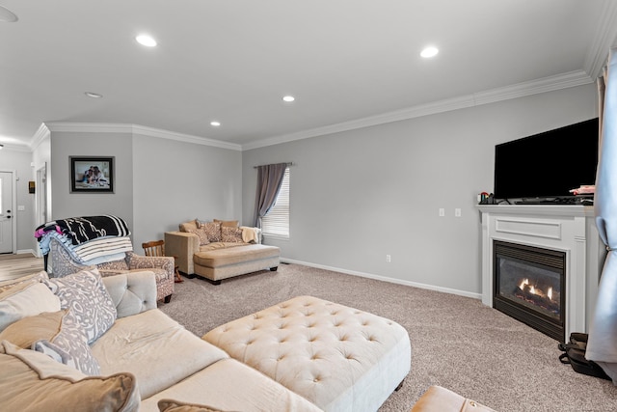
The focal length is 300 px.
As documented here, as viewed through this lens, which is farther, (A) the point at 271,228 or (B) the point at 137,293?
(A) the point at 271,228

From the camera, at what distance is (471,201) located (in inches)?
145

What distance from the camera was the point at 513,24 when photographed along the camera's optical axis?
221 cm

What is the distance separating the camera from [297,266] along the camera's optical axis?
18.0ft

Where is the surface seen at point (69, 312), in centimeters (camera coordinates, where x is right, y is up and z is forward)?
(-116, -51, 143)

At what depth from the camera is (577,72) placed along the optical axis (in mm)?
2982

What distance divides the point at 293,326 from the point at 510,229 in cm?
261

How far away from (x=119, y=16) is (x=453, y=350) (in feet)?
11.8

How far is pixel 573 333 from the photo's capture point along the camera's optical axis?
2342mm

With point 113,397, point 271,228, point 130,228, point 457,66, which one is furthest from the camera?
point 271,228

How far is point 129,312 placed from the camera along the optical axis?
208 centimetres

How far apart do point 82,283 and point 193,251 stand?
2.93 metres

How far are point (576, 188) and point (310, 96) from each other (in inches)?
113

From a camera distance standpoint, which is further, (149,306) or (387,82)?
(387,82)

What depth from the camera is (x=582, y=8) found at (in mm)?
2047

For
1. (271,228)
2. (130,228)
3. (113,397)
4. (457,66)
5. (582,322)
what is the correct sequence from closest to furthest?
1. (113,397)
2. (582,322)
3. (457,66)
4. (130,228)
5. (271,228)

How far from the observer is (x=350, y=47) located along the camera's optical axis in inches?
99.9

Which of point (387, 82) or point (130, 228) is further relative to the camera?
point (130, 228)

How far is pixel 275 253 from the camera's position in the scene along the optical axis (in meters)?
5.14

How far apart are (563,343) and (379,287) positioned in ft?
6.75

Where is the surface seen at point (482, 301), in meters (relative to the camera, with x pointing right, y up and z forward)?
(2.05, -1.12, 3.48)

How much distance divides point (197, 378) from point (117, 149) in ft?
16.2

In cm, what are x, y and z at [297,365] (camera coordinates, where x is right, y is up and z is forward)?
(-5, -79, 146)
